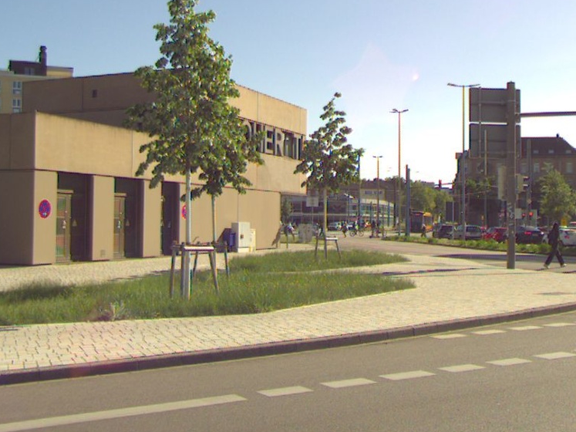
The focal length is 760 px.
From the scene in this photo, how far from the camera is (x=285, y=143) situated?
4188 cm

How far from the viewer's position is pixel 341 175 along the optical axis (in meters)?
26.7

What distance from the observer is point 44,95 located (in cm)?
3433

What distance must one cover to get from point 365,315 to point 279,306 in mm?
1794

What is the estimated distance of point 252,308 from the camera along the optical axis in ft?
39.7

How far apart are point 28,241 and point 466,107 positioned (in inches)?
600

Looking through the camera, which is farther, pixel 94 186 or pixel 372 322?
pixel 94 186

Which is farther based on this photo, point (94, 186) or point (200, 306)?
point (94, 186)

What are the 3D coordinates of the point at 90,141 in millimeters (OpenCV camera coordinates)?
(-6694, -2433, 25533)

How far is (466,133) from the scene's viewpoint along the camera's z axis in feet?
87.1

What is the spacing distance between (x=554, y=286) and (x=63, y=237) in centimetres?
1582

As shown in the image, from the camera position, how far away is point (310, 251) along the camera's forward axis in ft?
88.3

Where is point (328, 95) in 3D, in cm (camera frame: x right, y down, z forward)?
(142, -407, 2664)

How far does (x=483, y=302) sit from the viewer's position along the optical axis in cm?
1237

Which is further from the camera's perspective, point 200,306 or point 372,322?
point 200,306

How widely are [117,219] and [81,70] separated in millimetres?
9140

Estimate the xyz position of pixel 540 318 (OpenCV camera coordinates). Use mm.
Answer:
(3680, 1426, 11210)

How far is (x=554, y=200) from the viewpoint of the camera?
76.5 m

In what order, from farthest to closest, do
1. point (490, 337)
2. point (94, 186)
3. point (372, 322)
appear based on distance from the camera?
point (94, 186)
point (372, 322)
point (490, 337)

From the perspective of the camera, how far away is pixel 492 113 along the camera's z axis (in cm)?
2658

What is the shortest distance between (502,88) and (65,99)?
1897cm

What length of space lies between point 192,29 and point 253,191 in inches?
943

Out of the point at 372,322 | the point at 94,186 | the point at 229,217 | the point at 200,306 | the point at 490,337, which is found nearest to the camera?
the point at 490,337
